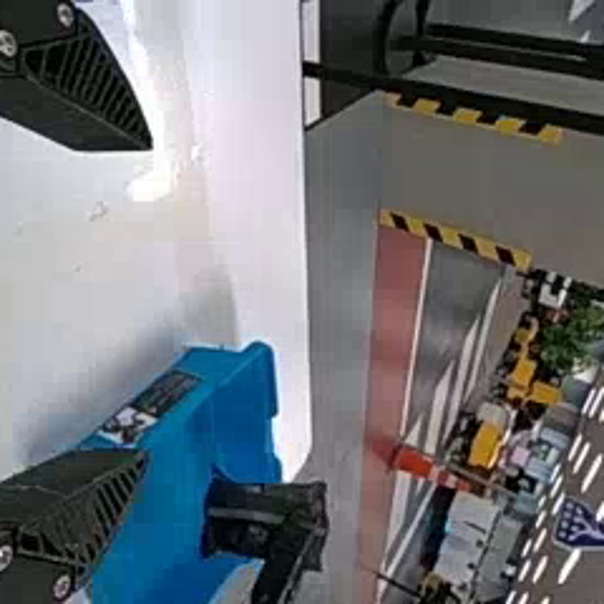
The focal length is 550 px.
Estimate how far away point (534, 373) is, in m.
9.599
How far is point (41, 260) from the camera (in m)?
0.364
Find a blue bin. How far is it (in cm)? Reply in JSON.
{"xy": [162, 421], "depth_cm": 43.3}
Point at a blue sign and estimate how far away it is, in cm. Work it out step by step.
Location: (582, 534)
Endpoints: (585, 549), (590, 509)
Size in the image = sqrt((590 - 585)^2 + (549 - 509)^2) = 40 px
True size: about 33.9 cm
Depth = focal length * true size / size in the image = 550 * 33.9 / 40 = 466.1 cm
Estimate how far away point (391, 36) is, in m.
2.265
